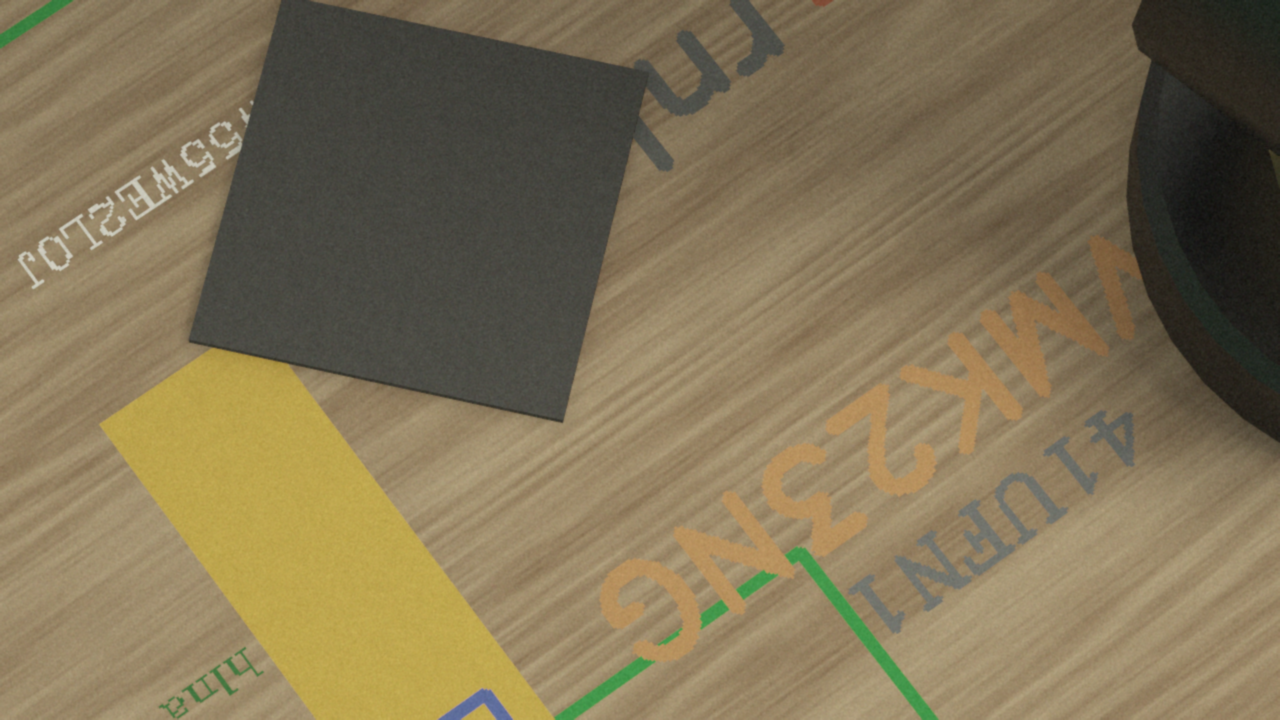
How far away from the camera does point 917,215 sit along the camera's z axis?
3.798 ft

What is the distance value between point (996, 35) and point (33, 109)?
0.724ft

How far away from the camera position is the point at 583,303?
1.148 m

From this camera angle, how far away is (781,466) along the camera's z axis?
1.138 meters

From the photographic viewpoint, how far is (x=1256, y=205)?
3.677ft

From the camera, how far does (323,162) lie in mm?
1160

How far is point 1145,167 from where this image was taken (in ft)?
3.696

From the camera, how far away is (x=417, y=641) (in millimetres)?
1124

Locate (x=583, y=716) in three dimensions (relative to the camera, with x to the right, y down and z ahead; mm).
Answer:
(-12, 78, 1119)

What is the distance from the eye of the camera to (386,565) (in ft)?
3.708

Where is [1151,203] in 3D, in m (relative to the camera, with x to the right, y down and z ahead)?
(0.112, -0.034, 1.124)

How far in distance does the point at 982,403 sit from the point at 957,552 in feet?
0.116

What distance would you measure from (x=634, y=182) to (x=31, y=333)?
14.0 centimetres

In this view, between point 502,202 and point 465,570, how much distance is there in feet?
0.284

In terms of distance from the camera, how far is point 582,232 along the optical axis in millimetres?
1154

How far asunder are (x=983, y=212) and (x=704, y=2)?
0.081m

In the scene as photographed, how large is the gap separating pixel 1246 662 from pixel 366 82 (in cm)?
23.9

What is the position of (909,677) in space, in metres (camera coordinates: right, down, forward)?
(0.059, 0.070, 1.121)
